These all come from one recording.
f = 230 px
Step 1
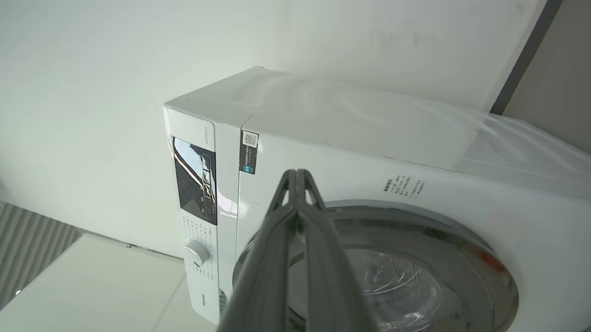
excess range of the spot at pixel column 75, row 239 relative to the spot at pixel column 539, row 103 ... 964 mm.
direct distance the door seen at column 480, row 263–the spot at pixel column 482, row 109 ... 694 mm.
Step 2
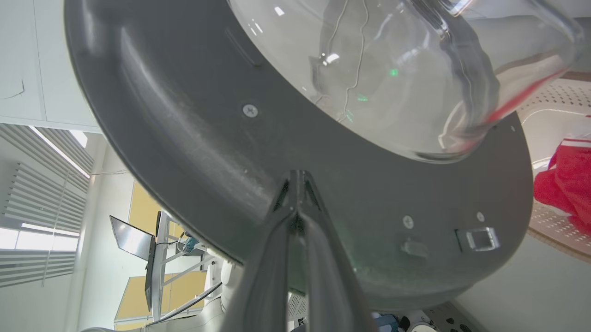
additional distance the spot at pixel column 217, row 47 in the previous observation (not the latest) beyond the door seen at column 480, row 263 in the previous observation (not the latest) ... 534 mm.
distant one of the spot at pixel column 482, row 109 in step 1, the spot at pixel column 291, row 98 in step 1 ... The spot at pixel column 482, row 109 in step 1.
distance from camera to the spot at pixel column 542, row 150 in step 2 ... 372 mm.
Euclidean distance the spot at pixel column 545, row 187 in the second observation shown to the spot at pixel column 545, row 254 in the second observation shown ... 157 mm.
